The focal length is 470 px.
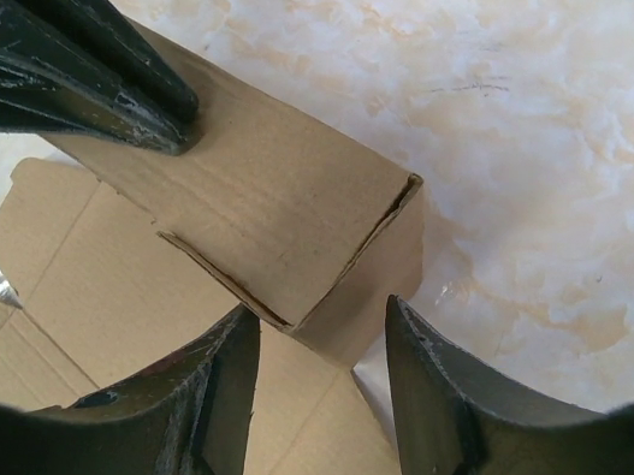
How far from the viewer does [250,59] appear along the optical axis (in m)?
0.250

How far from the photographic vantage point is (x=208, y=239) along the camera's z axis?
12.3 centimetres

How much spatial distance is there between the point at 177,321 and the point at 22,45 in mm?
149

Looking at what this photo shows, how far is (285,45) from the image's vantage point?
244 mm

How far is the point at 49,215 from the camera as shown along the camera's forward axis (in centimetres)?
27.7

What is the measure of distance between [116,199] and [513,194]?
202mm

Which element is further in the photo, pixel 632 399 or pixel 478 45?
pixel 478 45

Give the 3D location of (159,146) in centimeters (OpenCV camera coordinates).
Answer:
(-4.4, -2.6, 13.4)

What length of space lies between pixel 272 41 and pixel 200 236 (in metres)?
0.160

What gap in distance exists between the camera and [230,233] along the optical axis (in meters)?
0.120

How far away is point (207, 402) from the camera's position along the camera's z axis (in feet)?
0.270

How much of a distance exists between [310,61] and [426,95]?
62 millimetres

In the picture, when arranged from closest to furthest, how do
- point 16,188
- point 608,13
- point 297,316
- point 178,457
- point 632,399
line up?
point 178,457, point 297,316, point 632,399, point 608,13, point 16,188

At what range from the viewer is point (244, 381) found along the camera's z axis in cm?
11.8

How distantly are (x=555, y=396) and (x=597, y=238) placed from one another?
0.064 meters

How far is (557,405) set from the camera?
0.235 ft

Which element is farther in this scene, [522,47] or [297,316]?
[522,47]

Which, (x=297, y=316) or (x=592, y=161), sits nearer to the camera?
(x=297, y=316)

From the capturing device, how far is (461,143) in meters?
0.205

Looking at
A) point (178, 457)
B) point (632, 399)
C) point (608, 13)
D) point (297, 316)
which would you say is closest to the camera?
point (178, 457)

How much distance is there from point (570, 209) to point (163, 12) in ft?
0.796

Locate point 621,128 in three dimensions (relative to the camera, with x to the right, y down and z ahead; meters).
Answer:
(0.122, -0.044, 0.184)

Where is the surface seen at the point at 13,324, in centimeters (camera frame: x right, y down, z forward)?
(-16.7, 4.8, 26.4)
